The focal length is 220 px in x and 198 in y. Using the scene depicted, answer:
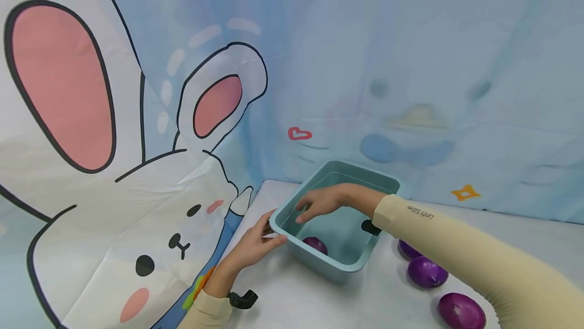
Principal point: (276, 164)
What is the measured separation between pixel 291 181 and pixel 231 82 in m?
0.52

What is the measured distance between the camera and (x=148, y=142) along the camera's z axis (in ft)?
1.22

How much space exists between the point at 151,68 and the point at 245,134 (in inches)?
12.75

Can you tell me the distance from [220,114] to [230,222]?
371mm

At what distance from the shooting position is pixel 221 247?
65.0cm

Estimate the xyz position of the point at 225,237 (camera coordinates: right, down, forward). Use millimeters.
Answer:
(-154, 243, 671)

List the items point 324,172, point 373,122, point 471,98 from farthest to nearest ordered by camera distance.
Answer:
point 324,172
point 373,122
point 471,98

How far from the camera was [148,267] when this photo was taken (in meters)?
0.41

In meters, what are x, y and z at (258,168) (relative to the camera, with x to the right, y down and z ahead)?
(-0.066, 0.017, 0.820)

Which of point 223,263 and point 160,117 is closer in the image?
point 160,117

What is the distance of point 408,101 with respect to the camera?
1.619 feet

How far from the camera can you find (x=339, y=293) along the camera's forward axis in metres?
0.55

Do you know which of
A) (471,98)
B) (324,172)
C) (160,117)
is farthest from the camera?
(324,172)

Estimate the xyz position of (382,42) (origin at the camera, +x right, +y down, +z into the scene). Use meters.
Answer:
(0.201, -0.258, 0.425)

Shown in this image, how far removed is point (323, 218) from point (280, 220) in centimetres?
21.9

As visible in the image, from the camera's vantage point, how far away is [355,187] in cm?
42.2

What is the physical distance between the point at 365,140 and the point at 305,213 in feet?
0.96

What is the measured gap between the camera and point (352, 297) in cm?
53.8

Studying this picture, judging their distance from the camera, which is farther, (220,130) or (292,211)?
(292,211)

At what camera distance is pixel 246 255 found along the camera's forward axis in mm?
474

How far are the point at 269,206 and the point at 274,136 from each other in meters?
0.30

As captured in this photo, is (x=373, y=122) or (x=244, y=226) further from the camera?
(x=244, y=226)

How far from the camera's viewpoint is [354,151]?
65.3cm
